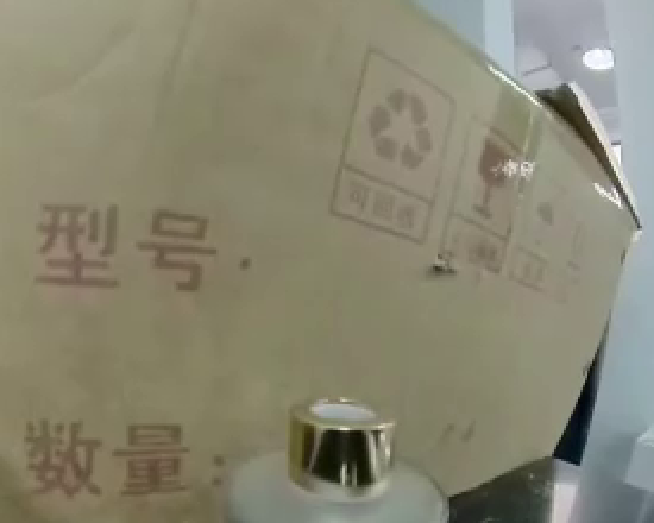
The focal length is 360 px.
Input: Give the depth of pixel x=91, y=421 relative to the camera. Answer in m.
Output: Estimated at 0.103 m.
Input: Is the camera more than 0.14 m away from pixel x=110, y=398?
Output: Nope
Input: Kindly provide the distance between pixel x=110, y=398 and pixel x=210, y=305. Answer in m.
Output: I'd say 0.048 m.
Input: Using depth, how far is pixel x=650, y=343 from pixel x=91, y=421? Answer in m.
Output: They're about 1.366 m apart.
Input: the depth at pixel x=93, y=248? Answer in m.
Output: 0.104 m.
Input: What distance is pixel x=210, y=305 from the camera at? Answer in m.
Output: Depth: 0.122 m.
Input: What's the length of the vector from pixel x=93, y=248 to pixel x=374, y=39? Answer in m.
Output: 0.129 m or so.
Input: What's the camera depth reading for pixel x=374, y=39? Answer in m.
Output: That's 0.144 m.
